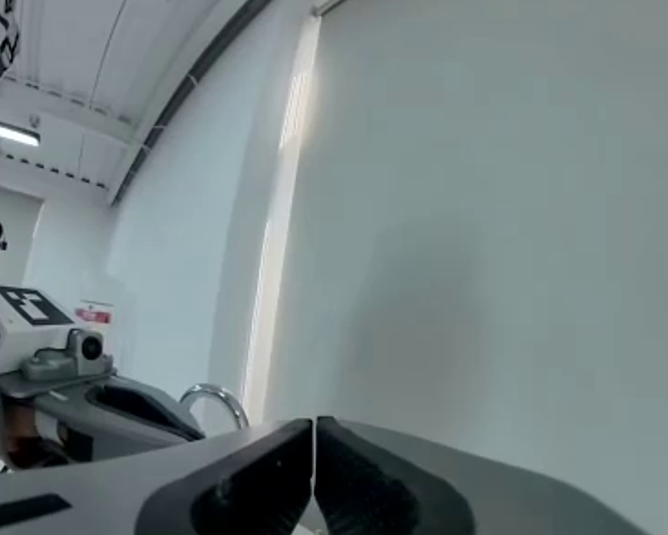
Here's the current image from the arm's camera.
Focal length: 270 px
Guess how far the surface at (x=442, y=70) is from the lens.
About 547 mm
Taking 900 mm as the threshold, is the surface at (x=462, y=333) beyond it from the camera?
No
Is the surface at (x=68, y=168) out past 1000 mm from the camera?
Yes
Depth of the surface at (x=263, y=139) from the viewer?
About 742 mm
In this picture, how far from the camera is the surface at (x=167, y=90)?
About 1556 mm
The surface at (x=219, y=121) vs the surface at (x=336, y=172): how much deeper into the scene is the first?
About 309 mm
